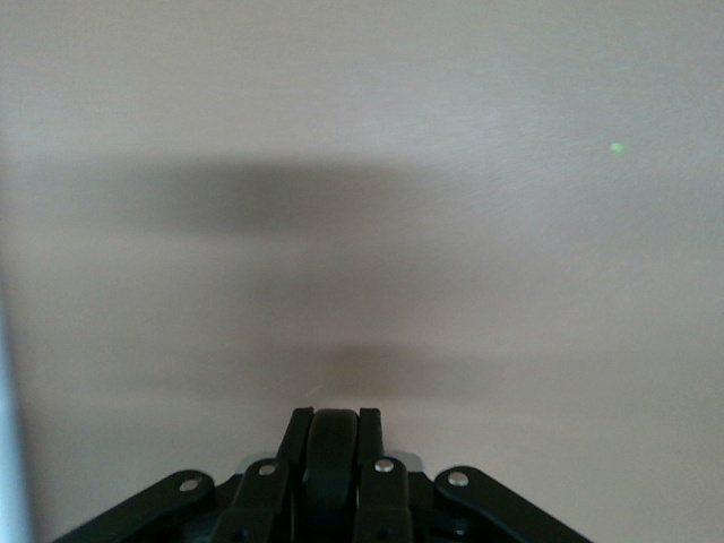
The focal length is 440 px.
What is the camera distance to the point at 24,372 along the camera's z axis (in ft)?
0.741

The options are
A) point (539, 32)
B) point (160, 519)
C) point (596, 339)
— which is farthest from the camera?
point (596, 339)

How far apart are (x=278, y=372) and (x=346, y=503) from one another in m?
0.104

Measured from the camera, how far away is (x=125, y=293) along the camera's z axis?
0.700 ft

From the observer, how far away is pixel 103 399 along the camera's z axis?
0.748 feet

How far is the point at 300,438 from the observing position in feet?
0.447

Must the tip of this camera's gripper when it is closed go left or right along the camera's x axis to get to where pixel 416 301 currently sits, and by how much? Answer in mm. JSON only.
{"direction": "right", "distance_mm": 36}

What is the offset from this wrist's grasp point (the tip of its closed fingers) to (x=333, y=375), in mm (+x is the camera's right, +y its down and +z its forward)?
(-5, -9, 56)

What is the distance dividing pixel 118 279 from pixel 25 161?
2.63 inches

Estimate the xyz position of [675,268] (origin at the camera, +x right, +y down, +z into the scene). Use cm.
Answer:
(14.4, -0.2, 20.1)

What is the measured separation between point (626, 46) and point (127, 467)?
317 millimetres

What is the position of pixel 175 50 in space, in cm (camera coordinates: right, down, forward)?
(-8.1, -9.6, 18.6)

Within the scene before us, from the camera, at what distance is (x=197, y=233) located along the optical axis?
0.673 ft

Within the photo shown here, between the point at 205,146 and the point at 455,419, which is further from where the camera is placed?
the point at 455,419

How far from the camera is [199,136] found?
0.195 metres

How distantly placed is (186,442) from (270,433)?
0.047 m

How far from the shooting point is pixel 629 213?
196 millimetres

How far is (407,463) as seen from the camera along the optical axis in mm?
229

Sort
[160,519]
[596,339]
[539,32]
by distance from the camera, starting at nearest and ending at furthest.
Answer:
[160,519], [539,32], [596,339]

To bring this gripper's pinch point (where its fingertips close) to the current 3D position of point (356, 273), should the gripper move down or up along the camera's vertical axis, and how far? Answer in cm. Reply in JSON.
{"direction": "up", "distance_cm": 6.0}

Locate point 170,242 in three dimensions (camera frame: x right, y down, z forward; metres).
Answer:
(-0.092, -0.015, 0.207)

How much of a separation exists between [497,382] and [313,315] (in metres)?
0.097

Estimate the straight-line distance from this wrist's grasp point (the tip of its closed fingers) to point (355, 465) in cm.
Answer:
3.8

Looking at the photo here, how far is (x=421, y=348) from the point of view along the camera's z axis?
215 mm

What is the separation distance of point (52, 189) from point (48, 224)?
0.056ft

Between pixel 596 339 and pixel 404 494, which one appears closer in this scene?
pixel 404 494

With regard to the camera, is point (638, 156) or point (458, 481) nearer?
point (458, 481)
